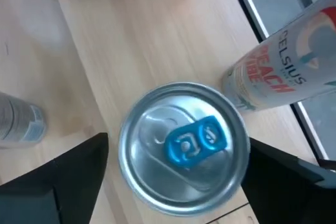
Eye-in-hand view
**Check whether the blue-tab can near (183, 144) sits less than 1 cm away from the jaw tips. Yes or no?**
No

